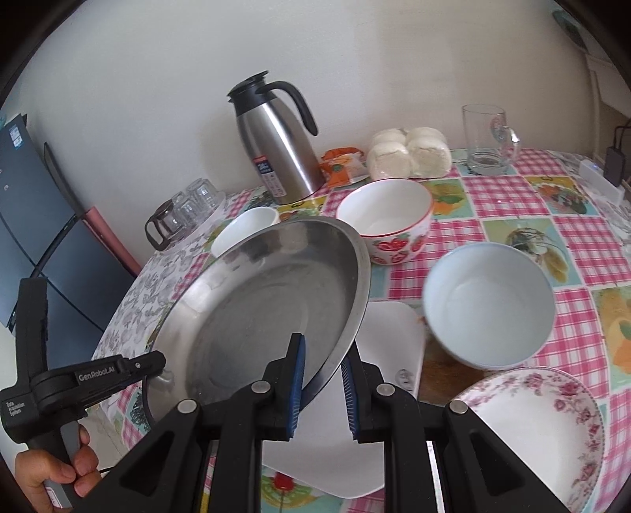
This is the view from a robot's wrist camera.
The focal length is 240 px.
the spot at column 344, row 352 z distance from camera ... 4.1 inches
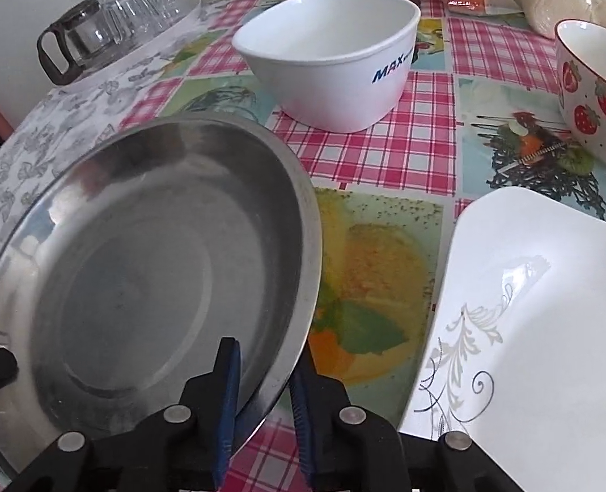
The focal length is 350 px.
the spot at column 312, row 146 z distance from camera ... 8.3 inches
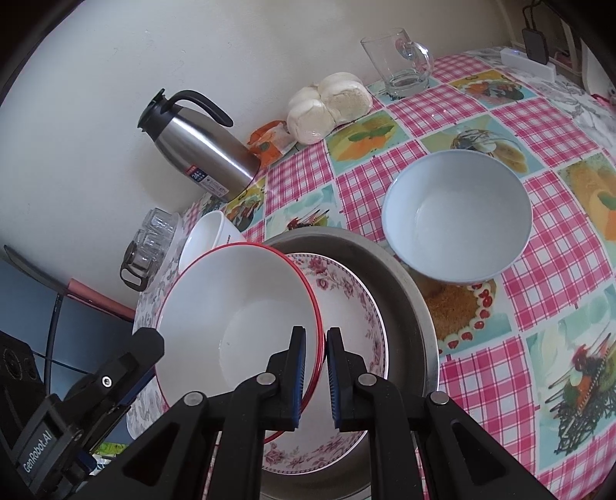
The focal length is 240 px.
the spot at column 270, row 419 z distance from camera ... 2.4 inches
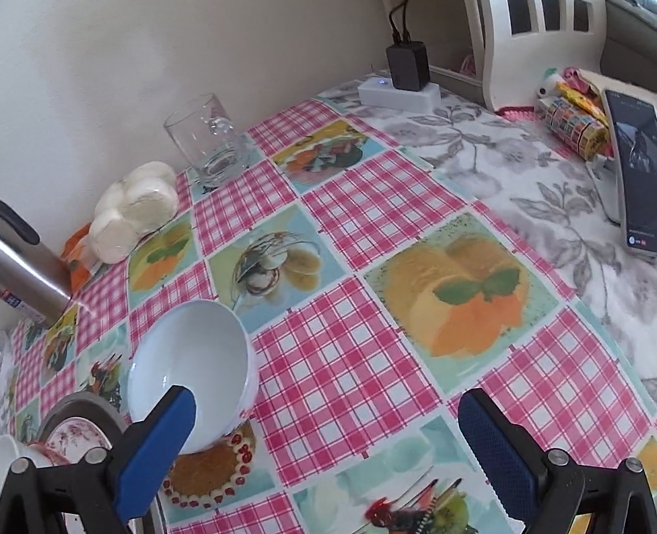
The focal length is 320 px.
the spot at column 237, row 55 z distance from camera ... 17.1 inches
